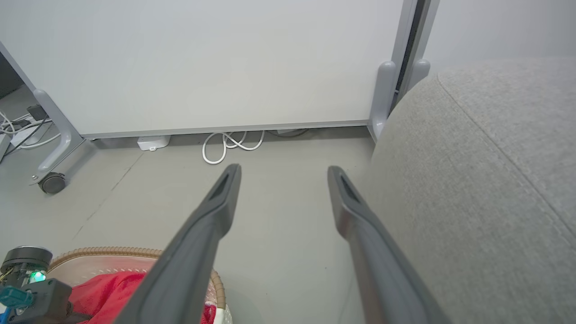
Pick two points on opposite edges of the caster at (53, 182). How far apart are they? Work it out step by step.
Actual size ≈ 6.8 cm
Edges: (44, 191), (63, 174)
Size in the image = √((63 - 44)² + (191 - 174)²) = 25 px
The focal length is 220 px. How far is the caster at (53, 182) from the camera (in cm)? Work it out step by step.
Depth = focal length × actual size / size in the image = 220 × 6.8 / 25 = 59.8 cm
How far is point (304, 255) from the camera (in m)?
0.444
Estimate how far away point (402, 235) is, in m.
0.231
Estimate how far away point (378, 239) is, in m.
0.066
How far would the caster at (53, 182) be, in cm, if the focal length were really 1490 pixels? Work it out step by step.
Depth = focal length × actual size / size in the image = 1490 × 6.8 / 25 = 405.3 cm
